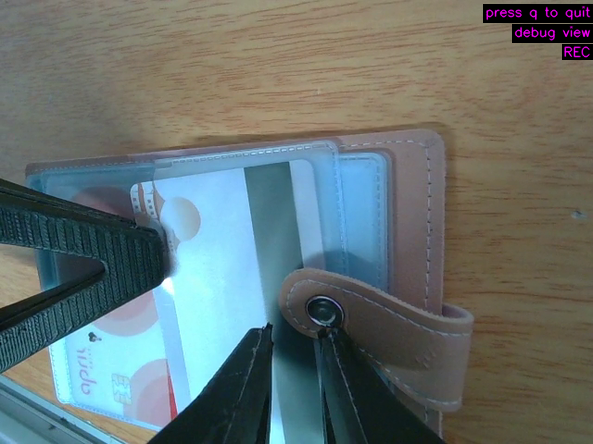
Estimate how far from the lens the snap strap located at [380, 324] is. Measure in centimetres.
8 centimeters
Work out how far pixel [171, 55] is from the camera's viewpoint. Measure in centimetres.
11 centimeters
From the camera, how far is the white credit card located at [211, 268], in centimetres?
11 centimeters
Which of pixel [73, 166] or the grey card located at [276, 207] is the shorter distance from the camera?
The grey card located at [276, 207]
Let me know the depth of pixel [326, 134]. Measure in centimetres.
10 centimeters
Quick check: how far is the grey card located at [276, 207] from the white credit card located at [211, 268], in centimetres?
3 centimeters
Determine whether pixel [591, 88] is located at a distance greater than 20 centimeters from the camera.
No
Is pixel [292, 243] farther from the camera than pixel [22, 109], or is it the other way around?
Pixel [22, 109]
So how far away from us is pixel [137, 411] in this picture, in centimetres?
13 centimeters
